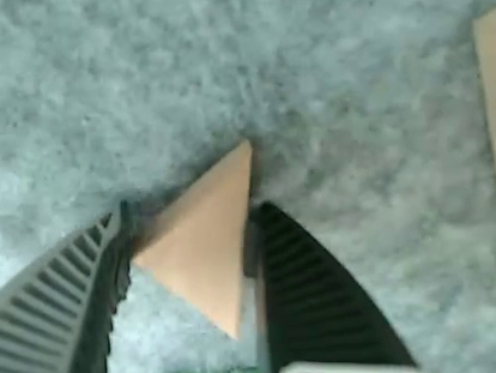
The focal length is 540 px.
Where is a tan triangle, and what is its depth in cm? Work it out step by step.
Pixel: (191, 252)
Edges: (149, 232), (243, 239)
Size in pixels = sqrt((243 - 149)**2 + (239 - 232)**2) = 94 px
Physical size ~ 1.9 cm
Distance = focal length * physical size / size in pixels = 540 * 1.9 / 94 = 10.9 cm
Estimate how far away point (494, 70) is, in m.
0.10
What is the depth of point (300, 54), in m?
0.10
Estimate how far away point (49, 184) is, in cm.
10.9
